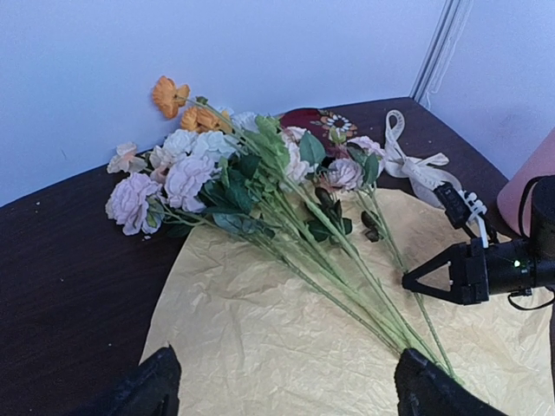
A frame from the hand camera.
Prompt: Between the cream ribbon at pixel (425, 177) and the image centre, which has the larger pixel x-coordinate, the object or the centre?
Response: The object

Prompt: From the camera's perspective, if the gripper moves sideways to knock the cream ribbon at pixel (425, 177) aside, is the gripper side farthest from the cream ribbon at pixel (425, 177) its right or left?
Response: Left

